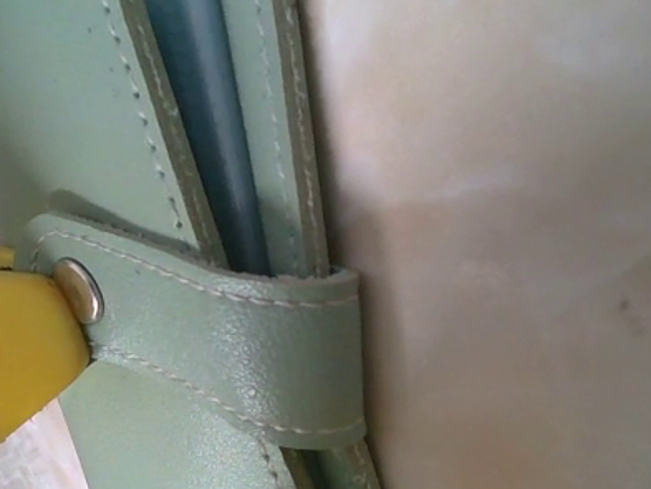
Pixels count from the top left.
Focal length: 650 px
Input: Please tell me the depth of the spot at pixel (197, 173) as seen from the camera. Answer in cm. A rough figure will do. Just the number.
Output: 8
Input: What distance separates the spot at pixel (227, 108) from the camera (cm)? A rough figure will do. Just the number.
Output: 7
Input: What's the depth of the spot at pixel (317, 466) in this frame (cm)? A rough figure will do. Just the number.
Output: 8
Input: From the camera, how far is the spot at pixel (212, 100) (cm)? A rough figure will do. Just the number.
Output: 7
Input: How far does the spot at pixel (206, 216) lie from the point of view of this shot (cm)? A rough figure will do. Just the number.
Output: 8
